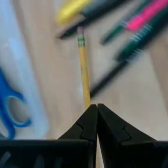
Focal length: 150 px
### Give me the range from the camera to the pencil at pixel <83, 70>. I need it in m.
About 0.177 m

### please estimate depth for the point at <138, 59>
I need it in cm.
About 16.3 cm

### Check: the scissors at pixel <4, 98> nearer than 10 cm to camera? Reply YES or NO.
NO

